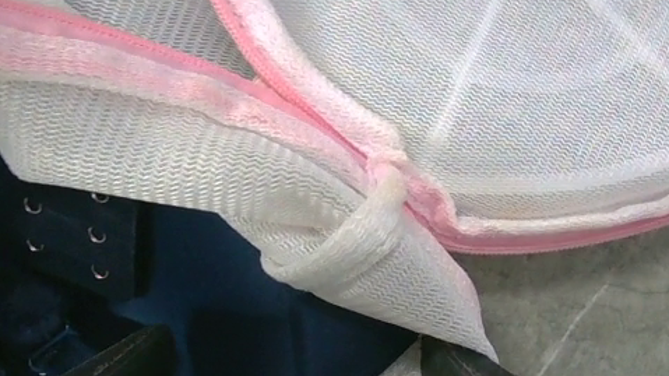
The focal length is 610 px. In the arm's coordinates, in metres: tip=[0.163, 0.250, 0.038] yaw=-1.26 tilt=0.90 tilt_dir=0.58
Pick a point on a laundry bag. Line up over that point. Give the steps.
Laundry bag: at (411, 98)
Spot straight below the gripper: (297, 340)
Gap right in the image ≈ 0.027 m
Gap up in the image ≈ 0.060 m
Image right, in the arm's axes = (cos(yaw), sin(yaw)) = (cos(-1.26), sin(-1.26)) = (0.306, -0.952)
Image up, in the arm's axes = (-sin(yaw), cos(yaw)) = (0.952, 0.306)
Move = gap right × image right + gap up × image up = 0.027 × (0.306, -0.952) + 0.060 × (0.952, 0.306) = (0.065, -0.007) m
New position = tip + move = (0.163, 0.250) + (0.065, -0.007) = (0.228, 0.243) m
Distance to move = √(0.065² + (-0.007)²) = 0.065 m
Lined up before moving (within 0.02 m)? 0.065 ≥ 0.02, so no
